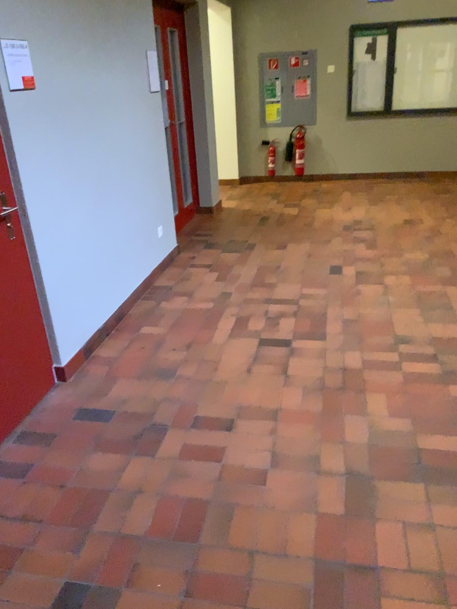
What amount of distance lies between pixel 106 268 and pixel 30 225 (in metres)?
0.88

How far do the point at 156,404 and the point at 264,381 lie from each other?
1.89 feet

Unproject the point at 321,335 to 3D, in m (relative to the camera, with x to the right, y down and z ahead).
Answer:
(0.57, 0.19, 3.11)

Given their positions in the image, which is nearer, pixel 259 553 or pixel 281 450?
pixel 259 553

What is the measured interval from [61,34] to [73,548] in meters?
2.45

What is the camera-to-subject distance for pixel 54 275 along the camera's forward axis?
2659 mm

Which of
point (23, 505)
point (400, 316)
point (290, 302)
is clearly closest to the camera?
point (23, 505)

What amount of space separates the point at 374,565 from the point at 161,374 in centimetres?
150

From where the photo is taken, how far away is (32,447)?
231cm

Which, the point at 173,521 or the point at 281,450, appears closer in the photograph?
the point at 173,521

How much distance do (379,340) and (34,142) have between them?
2158mm

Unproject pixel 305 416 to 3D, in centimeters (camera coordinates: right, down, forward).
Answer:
(36, 53, 240)

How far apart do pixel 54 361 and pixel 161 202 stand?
192 centimetres

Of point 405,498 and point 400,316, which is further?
point 400,316

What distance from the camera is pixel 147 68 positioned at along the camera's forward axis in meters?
3.80

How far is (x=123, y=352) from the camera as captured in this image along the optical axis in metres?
3.04

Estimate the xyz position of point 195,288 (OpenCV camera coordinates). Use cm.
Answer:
(-26, -13, 392)

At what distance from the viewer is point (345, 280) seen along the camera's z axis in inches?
153

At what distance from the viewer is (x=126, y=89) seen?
3464 mm

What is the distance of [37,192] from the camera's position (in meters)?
2.49

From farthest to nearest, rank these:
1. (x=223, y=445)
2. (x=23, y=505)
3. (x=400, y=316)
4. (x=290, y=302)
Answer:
(x=290, y=302) > (x=400, y=316) > (x=223, y=445) > (x=23, y=505)

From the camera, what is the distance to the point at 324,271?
161 inches

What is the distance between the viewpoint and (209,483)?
204 cm
